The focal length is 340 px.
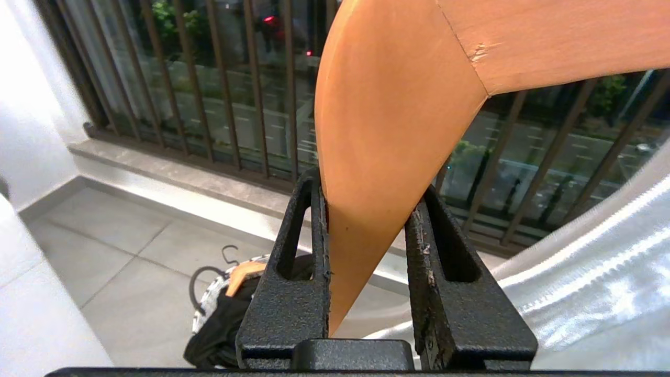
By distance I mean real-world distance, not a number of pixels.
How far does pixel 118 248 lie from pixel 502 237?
1.53 meters

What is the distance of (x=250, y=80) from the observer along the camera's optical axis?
1.11 m

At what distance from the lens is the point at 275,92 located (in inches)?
43.58

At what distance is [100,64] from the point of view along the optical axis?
134.6cm

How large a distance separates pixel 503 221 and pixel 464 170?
0.23m

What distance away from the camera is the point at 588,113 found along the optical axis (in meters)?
0.81

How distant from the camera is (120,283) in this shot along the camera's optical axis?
1335mm

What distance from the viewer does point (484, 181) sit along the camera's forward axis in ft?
3.27

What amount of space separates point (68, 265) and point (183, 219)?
1.542 feet

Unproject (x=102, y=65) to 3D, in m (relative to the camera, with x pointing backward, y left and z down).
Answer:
(-1.341, 0.936, -0.488)

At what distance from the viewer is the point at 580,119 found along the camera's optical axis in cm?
82.4

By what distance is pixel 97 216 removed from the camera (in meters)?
1.59

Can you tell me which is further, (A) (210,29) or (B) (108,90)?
(B) (108,90)

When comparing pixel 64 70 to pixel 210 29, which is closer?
pixel 210 29

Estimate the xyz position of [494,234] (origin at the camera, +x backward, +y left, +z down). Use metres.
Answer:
(-1.132, -0.518, 0.152)

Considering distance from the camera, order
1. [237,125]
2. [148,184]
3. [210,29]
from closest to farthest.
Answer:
[210,29]
[237,125]
[148,184]

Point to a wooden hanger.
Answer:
(398, 104)

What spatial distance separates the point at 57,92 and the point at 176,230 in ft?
2.47
